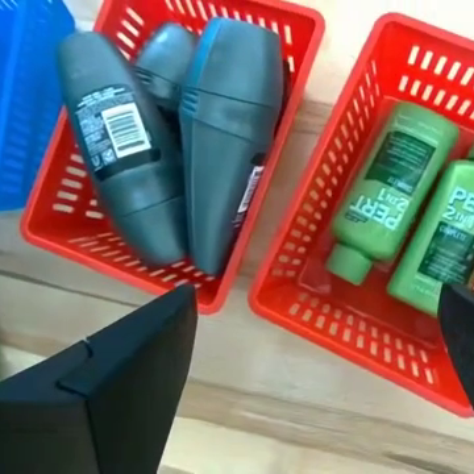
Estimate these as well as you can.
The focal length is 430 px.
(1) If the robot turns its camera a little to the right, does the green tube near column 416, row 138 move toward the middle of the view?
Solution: Yes
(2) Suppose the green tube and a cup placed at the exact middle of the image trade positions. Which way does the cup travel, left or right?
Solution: Right
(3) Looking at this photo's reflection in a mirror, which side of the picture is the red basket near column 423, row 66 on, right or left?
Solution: Left
